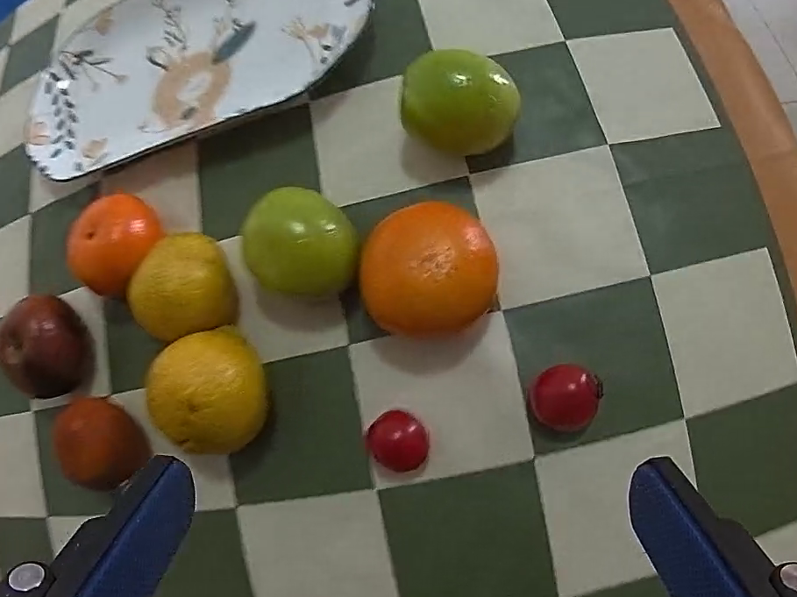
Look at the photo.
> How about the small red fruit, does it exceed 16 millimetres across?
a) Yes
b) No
a
